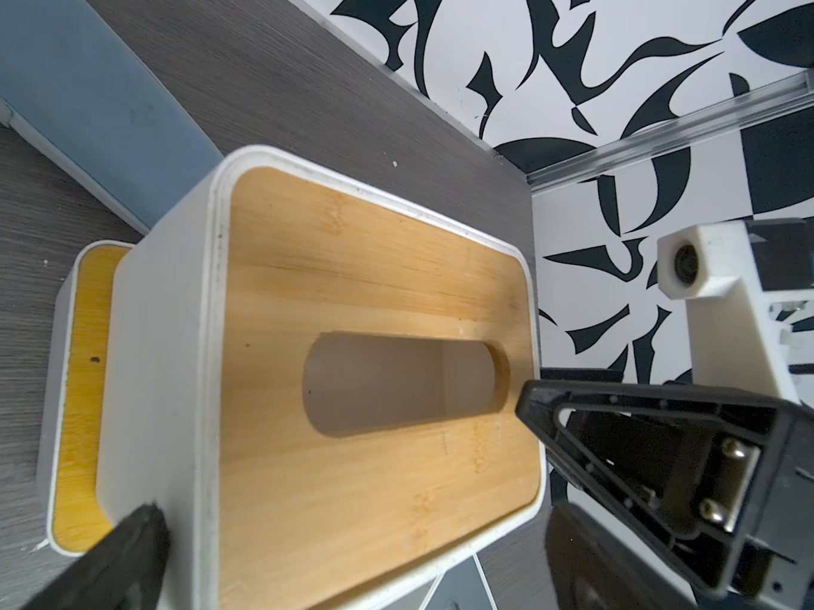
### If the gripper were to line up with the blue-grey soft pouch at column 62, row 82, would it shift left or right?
left

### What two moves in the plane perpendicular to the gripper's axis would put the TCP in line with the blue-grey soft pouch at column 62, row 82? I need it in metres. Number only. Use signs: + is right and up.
-0.164, 0.090

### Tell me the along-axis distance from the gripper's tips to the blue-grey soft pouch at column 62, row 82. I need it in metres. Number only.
0.195

